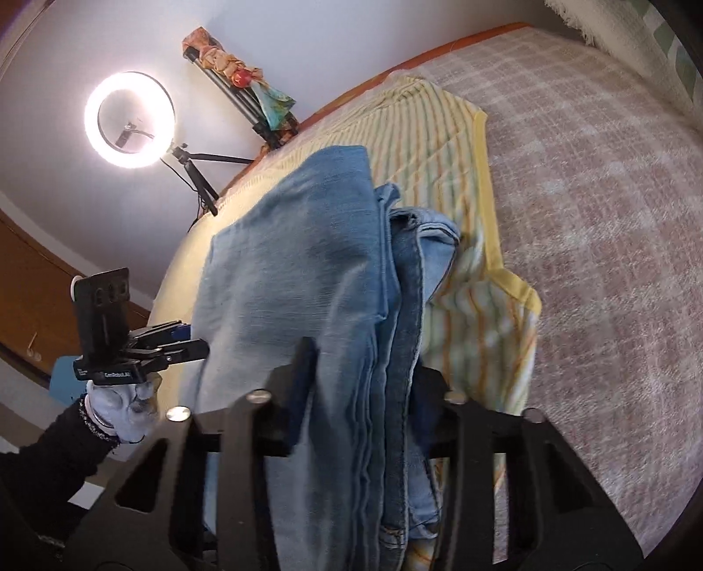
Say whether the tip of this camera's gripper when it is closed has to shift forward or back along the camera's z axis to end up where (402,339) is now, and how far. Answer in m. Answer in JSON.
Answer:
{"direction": "back", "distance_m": 0.031}

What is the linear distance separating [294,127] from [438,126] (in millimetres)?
382

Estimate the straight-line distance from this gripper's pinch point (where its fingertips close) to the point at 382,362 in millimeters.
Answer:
34

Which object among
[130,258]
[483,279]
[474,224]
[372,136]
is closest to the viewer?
[483,279]

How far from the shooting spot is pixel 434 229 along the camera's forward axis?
0.12m

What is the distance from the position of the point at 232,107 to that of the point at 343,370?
0.55 meters

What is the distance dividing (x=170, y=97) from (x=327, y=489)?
2.234 ft

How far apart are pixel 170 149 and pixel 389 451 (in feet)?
2.31

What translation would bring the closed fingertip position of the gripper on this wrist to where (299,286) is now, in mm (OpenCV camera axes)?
(-28, -34, 2)

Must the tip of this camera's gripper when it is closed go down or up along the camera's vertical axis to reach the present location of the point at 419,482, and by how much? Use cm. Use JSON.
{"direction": "down", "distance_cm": 4.2}

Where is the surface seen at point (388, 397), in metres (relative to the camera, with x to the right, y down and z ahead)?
(0.013, 0.042, 0.092)

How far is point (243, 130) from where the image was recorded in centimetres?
47.7

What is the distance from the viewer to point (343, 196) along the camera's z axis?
0.406 ft

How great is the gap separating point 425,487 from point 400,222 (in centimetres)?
11.4

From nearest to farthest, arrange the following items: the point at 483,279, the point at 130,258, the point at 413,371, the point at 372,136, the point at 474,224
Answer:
1. the point at 413,371
2. the point at 483,279
3. the point at 474,224
4. the point at 372,136
5. the point at 130,258

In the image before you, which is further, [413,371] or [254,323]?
[254,323]

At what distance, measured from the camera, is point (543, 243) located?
11.4 cm

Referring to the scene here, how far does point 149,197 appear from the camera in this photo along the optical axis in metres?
0.68

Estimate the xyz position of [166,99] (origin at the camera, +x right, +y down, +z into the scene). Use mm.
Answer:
(-388, -379, 358)

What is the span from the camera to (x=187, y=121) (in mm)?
437

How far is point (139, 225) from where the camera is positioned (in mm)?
834

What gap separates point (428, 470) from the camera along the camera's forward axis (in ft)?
0.28

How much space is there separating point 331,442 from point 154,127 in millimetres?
636

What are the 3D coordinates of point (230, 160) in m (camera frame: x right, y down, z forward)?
(-0.303, -0.298, 0.566)

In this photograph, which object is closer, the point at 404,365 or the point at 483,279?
the point at 404,365

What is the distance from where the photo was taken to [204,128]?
459 millimetres

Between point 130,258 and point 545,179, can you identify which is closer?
point 545,179
